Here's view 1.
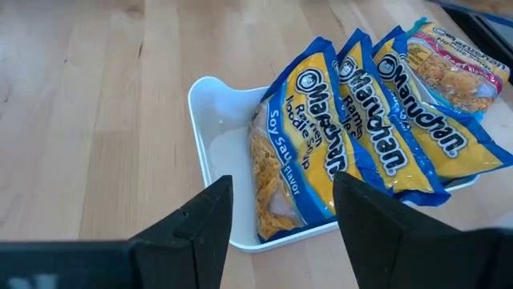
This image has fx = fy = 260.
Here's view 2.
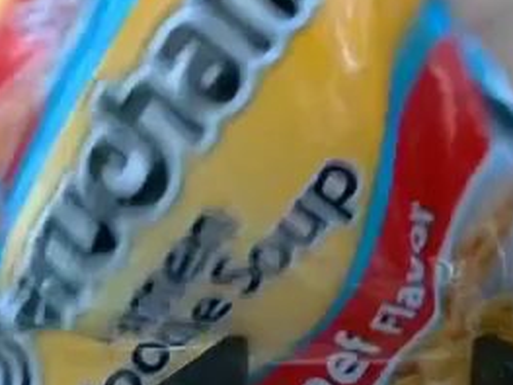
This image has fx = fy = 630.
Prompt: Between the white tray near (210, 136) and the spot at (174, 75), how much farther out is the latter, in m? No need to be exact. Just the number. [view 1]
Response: 0.05

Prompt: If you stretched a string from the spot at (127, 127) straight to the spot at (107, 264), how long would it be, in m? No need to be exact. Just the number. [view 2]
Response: 0.02

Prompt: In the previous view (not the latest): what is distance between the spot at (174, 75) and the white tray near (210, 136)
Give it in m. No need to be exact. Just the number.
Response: 0.10

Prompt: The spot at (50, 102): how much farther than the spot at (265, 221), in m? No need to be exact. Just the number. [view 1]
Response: 0.08

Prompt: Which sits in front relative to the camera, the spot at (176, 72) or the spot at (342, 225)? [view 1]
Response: spot at (342, 225)

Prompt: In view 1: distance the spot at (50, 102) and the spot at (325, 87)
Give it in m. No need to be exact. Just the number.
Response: 0.29

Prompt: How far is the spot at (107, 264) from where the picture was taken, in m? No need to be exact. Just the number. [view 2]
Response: 0.09

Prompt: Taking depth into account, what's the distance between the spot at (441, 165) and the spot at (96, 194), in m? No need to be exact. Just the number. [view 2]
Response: 0.05

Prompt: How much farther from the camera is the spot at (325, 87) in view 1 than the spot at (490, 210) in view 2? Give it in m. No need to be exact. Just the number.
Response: 0.10

